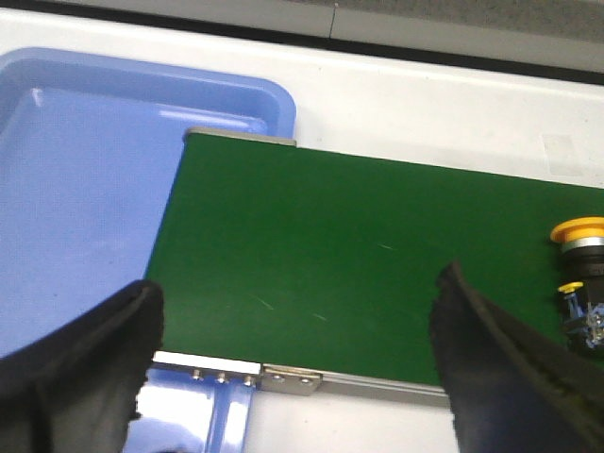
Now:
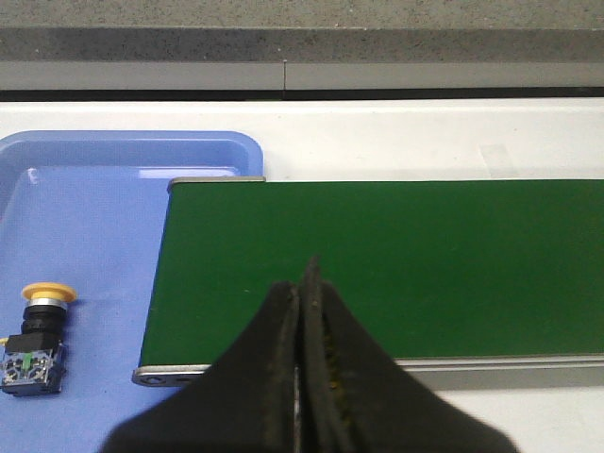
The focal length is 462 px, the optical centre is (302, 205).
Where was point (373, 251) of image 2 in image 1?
[408, 245]
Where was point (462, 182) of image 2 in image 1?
[524, 178]
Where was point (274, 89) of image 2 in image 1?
[317, 35]
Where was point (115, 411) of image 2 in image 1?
hidden
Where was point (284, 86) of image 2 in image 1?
[330, 33]
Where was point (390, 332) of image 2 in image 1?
[416, 345]
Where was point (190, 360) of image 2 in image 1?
[181, 343]
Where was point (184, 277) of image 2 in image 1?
[188, 244]
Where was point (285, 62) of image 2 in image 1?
[336, 7]
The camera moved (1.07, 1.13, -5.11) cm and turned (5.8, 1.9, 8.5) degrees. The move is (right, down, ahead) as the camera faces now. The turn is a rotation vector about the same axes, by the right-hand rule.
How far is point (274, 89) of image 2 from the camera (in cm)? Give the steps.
Match in image 1: (317, 35)
Lens distortion: small
Without the rotation = (317, 35) rotated by (-5.8, -1.9, -8.5) degrees = (280, 87)
Shift in x = 280 - 274 = 6 px, too small to triangulate
Depth by eye ~ 53.8 cm
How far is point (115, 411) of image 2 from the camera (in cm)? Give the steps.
Match in image 1: hidden, so can't triangulate
Depth by eye ~ 33.3 cm
